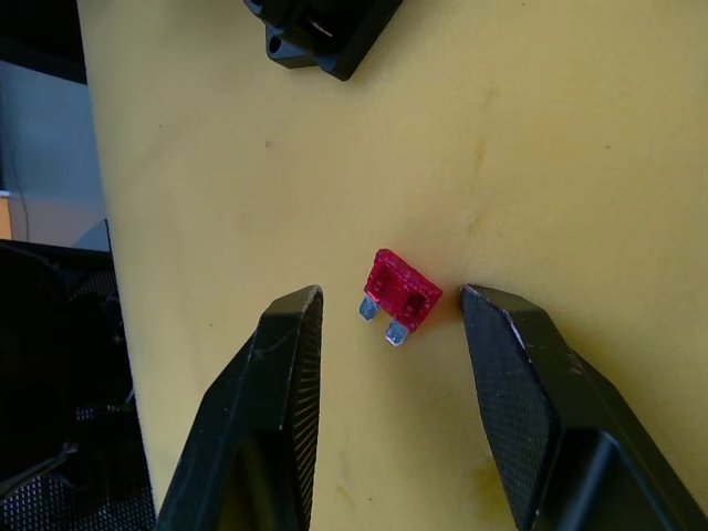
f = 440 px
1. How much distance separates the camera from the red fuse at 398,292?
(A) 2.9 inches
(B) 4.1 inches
(B) 4.1 inches
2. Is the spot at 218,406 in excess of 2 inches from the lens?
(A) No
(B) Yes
(B) Yes
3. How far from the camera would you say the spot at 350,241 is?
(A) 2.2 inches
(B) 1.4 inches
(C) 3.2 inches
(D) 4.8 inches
(D) 4.8 inches
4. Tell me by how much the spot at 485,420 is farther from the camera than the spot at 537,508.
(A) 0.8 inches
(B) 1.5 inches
(A) 0.8 inches
